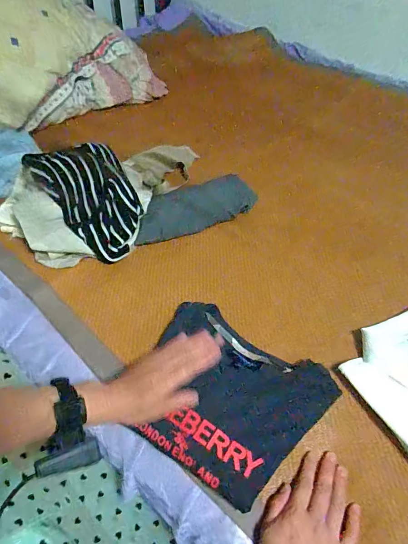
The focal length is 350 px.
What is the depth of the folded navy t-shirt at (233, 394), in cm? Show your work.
Opposite edges: (157, 340), (295, 447)
True size ≈ 24.7 cm
Apparent size = √((295 - 157)² + (447 - 340)²) = 175 px
Depth = focal length × true size / apparent size = 350 × 24.7 / 175 = 49.4 cm
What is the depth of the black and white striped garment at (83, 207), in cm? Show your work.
Opposite edges: (36, 153), (117, 262)
True size ≈ 26.9 cm
Apparent size = √((117 - 36)² + (262 - 153)²) = 136 px
Depth = focal length × true size / apparent size = 350 × 26.9 / 136 = 69.2 cm
